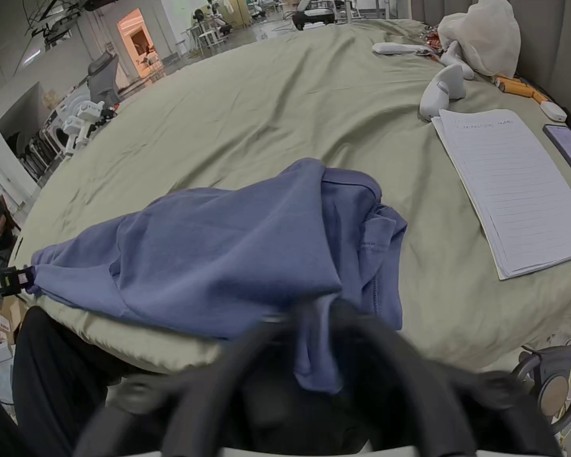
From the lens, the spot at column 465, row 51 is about 9.5 inches away.
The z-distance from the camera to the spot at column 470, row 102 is 8.7 inches.
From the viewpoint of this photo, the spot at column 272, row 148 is 10.5 inches away.
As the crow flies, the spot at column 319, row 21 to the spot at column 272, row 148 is 152.2 inches.
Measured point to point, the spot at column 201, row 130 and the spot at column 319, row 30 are 29.4 inches apart.
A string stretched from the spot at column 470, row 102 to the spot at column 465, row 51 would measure 6.7 inches.
